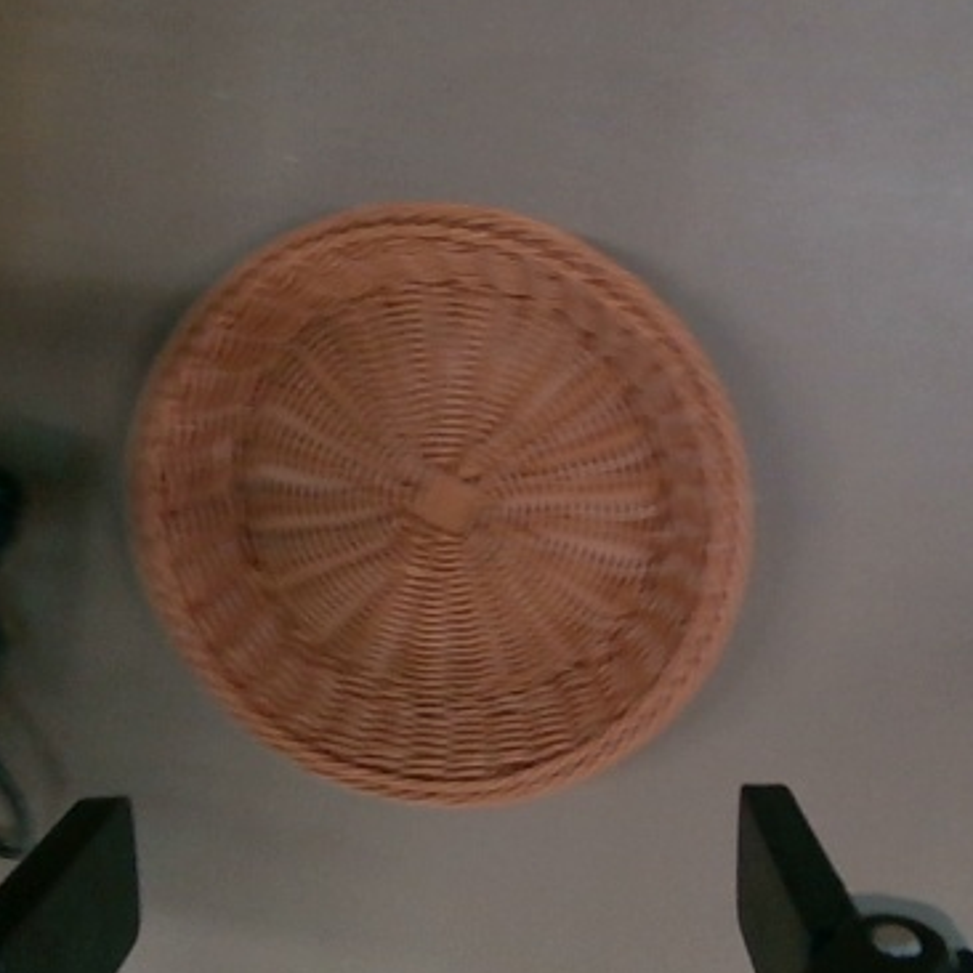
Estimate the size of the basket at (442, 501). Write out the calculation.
True size ~ 29.2 cm
Edge pixels: (134, 505), (748, 505)
Apparent size = 748 - 134 = 614 px
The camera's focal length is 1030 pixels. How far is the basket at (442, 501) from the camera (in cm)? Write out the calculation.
Distance = focal length * true size / apparent size = 1030 * 29.2 / 614 = 49.0 cm
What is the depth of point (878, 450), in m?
0.521
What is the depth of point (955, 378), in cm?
51.1
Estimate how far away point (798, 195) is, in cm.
49.7
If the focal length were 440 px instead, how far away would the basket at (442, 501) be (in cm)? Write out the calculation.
Distance = focal length * true size / apparent size = 440 * 29.2 / 614 = 20.9 cm
